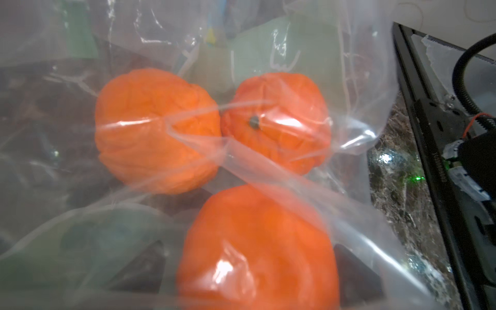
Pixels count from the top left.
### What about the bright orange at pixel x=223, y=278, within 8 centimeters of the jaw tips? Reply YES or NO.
YES.

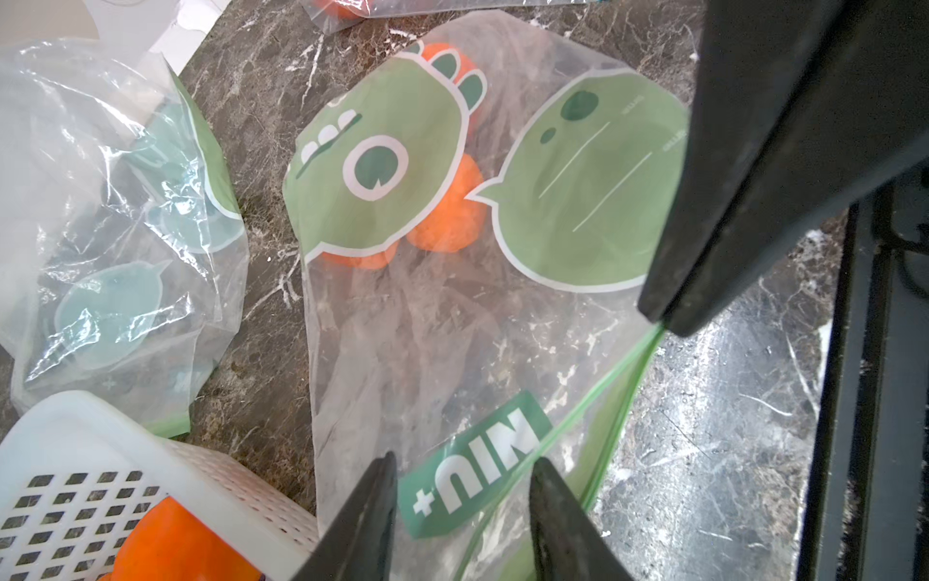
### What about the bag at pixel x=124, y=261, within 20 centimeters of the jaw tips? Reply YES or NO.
NO.

